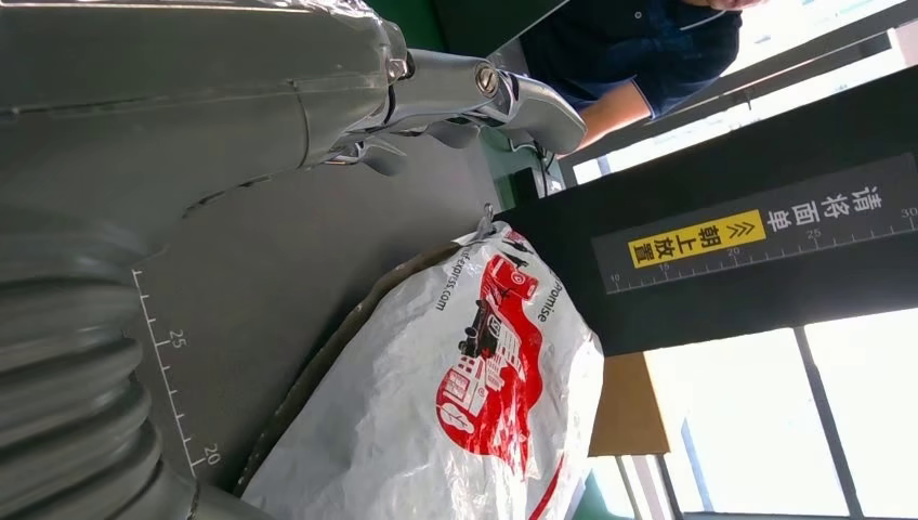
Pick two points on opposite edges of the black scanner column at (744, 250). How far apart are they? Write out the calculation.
Actual size ~ 13.8 cm
Endpoints: (707, 142), (772, 328)
Size in the image = sqrt((772 - 707)**2 + (328 - 142)**2) = 197 px
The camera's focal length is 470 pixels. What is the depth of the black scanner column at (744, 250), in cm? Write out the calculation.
Depth = focal length * actual size / size in the image = 470 * 13.8 / 197 = 32.9 cm
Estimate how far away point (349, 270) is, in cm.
28.5
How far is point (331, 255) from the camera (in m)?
0.276
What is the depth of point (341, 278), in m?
0.277
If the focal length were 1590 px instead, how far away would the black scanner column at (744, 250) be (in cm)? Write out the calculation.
Depth = focal length * actual size / size in the image = 1590 * 13.8 / 197 = 111.4 cm
